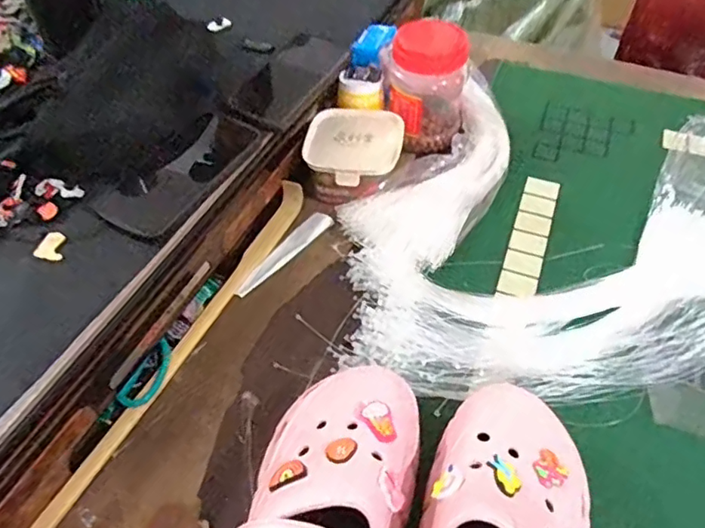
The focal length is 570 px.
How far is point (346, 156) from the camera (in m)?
0.64
